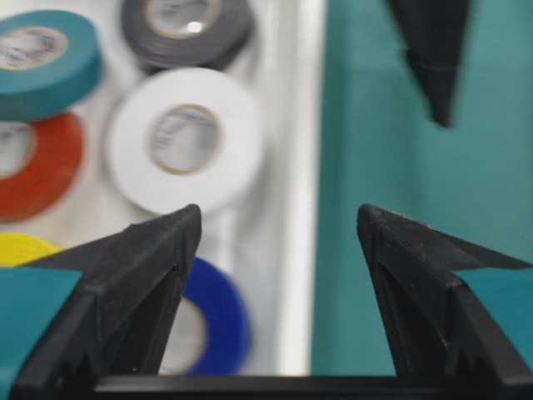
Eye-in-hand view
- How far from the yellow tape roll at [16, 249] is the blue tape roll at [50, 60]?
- 92mm
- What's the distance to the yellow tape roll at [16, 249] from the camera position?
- 252mm
